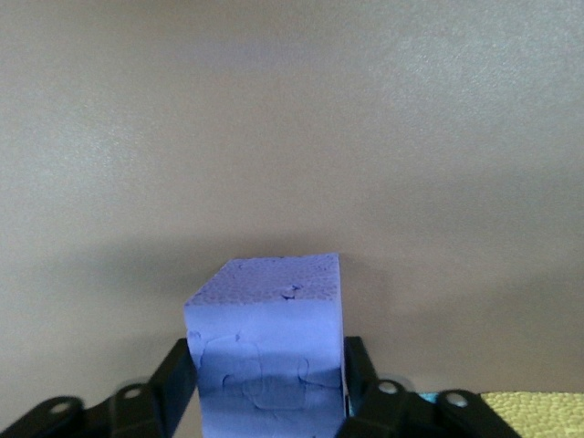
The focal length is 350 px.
If the purple block at (265, 323) were picked up and set down at the yellow block at (536, 414), it would have traveled across the image to the right.
Along the image's vertical axis, the yellow block at (536, 414) is displaced from the purple block at (265, 323) in this direction: down.
